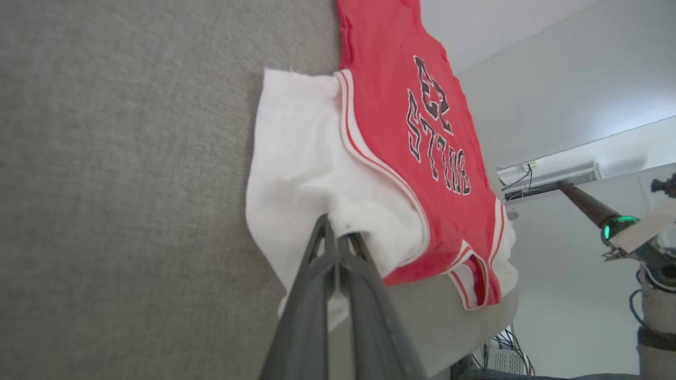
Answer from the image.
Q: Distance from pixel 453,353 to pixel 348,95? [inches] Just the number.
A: 10.1
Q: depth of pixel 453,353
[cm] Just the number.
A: 24.6
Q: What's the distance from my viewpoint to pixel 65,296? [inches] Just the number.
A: 3.0
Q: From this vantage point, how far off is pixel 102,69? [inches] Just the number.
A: 3.5
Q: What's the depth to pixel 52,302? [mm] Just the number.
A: 74
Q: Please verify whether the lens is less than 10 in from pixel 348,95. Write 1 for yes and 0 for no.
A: 1
